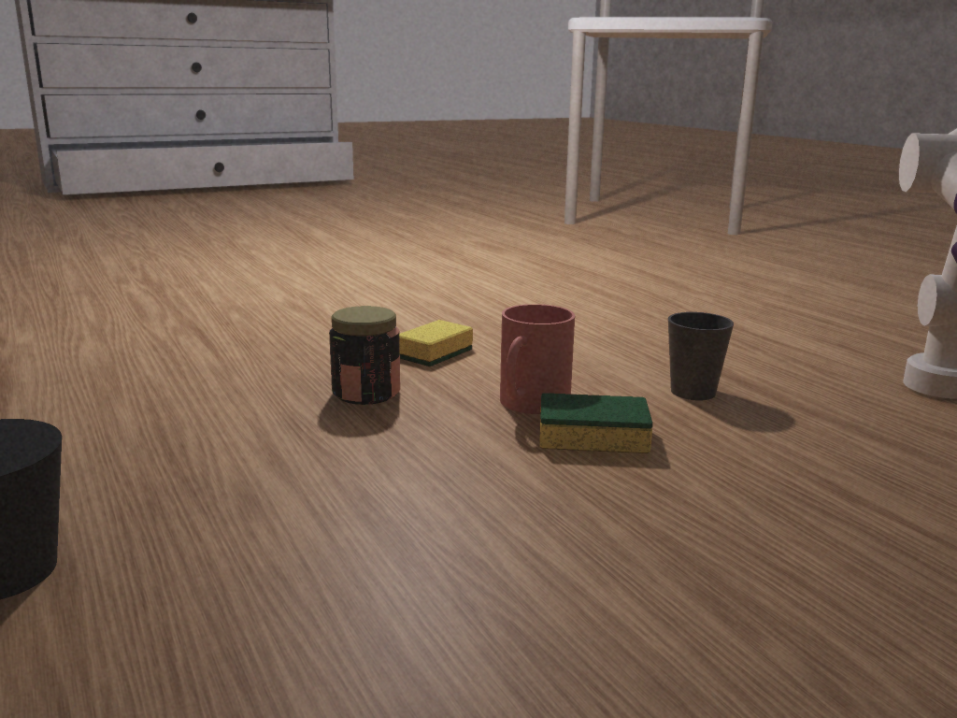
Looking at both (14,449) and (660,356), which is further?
(660,356)

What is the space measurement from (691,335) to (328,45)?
2.08 meters

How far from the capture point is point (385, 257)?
1.66 metres

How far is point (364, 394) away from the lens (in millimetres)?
937

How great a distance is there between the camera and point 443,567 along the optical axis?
0.65 meters

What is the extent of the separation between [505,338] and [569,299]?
48.1 cm

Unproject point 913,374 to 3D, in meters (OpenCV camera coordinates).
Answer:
(0.512, 0.018, 1.002)

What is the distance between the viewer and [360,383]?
36.74 inches

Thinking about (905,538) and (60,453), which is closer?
(60,453)

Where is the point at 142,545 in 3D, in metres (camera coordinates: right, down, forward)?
(-0.263, 0.146, 0.667)

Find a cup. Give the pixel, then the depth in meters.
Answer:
(697, 352), 0.948 meters

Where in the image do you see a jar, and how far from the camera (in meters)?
(364, 354), 0.923 meters

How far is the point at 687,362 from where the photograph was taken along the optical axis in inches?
37.70

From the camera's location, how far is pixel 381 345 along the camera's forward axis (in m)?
0.93

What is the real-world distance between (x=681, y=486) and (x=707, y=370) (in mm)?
222

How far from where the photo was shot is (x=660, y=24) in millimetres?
1840

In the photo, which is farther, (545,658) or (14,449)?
(14,449)

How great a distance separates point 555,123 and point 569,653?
206.63 inches

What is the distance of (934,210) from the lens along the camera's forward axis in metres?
2.31
